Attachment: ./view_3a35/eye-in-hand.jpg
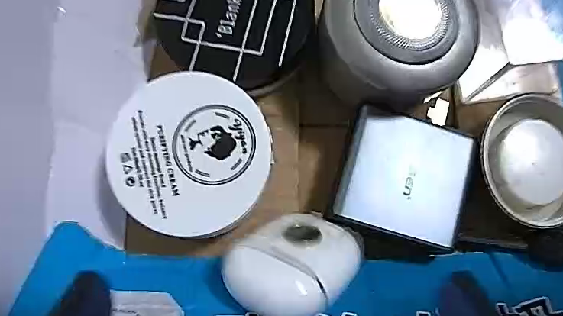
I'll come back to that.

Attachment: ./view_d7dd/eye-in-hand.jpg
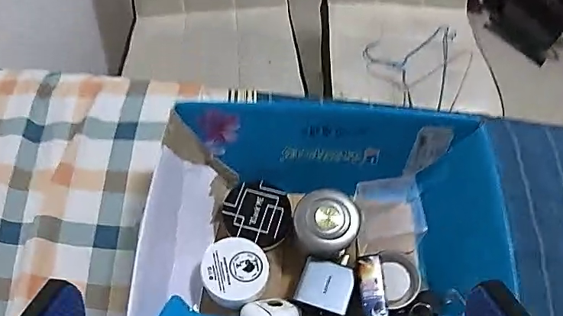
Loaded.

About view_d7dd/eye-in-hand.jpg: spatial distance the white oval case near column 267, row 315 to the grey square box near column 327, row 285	69 mm
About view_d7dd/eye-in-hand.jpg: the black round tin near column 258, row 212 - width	74 mm
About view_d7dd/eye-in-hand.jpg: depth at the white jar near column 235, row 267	438 mm
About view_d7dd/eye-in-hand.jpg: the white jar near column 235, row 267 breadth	66 mm
